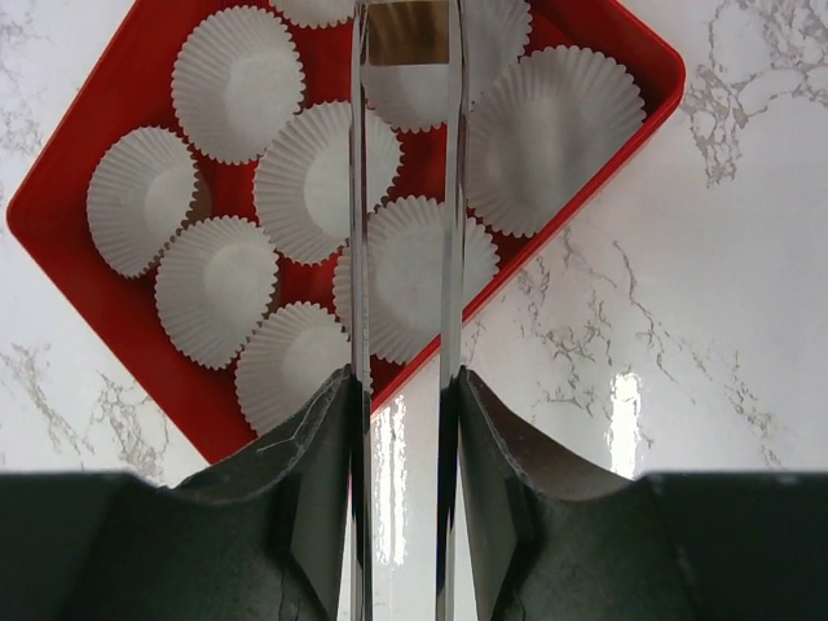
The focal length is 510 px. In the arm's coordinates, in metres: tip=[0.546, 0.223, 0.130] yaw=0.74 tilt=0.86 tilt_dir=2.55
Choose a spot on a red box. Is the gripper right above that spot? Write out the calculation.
Red box: pixel (124, 96)
Going straight down, the gripper lands at: (465, 344)
Gap right in the image ≈ -0.161 m
Gap up in the image ≈ 0.123 m
Image right, in the arm's axes = (cos(yaw), sin(yaw)) = (cos(0.74), sin(0.74)) = (0.738, 0.674)
Image up, in the arm's axes = (-sin(yaw), cos(yaw)) = (-0.674, 0.738)
Move = gap right × image right + gap up × image up = -0.161 × (0.738, 0.674) + 0.123 × (-0.674, 0.738) = (-0.202, -0.018) m
New position = tip + move = (0.546, 0.223) + (-0.202, -0.018) = (0.344, 0.205) m
Length of the move = √((-0.202)² + (-0.018)²) = 0.203 m
Lined up (within 0.02 m)? 0.203 ≥ 0.02, so no
